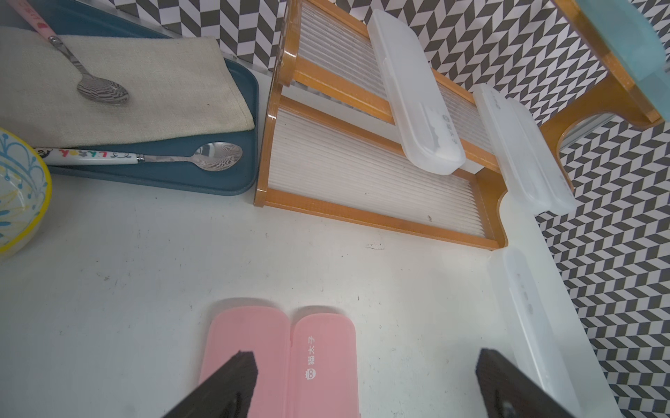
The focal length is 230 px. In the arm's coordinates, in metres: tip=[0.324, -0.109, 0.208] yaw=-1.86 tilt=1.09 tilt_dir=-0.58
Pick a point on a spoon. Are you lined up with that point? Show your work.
Spoon: at (96, 89)
Where the gripper would land if lowered vertically: (264, 366)
Offset right in the image ≈ -0.219 m
Offset up in the image ≈ 0.235 m
Image right, in the arm's axes = (cos(yaw), sin(yaw)) = (cos(-1.86), sin(-1.86)) = (-0.285, -0.958)
Image up, in the arm's axes = (-sin(yaw), cos(yaw)) = (0.958, -0.285)
Move = offset right · image right + offset up · image up = -0.219 · (-0.285, -0.958) + 0.235 · (0.958, -0.285) = (0.288, 0.143) m
Target = tip + move = (0.324, -0.109) + (0.288, 0.143) = (0.612, 0.034) m
Distance to move = √(0.288² + 0.143²) = 0.322 m
Lined up (within 0.02 m)? 0.322 ≥ 0.02, so no
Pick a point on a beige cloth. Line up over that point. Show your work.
Beige cloth: at (187, 99)
Where the gripper would land if lowered vertically: (264, 366)
Offset right in the image ≈ -0.150 m
Offset up in the image ≈ 0.273 m
Image right, in the arm's axes = (cos(yaw), sin(yaw)) = (cos(-1.86), sin(-1.86)) = (-0.285, -0.958)
Image up, in the arm's axes = (-sin(yaw), cos(yaw)) = (0.958, -0.285)
Move = offset right · image right + offset up · image up = -0.150 · (-0.285, -0.958) + 0.273 · (0.958, -0.285) = (0.304, 0.066) m
Target = tip + move = (0.324, -0.109) + (0.304, 0.066) = (0.628, -0.043) m
Distance to move = √(0.304² + 0.066²) = 0.311 m
Lined up before the move (within 0.02 m)? 0.311 ≥ 0.02, so no
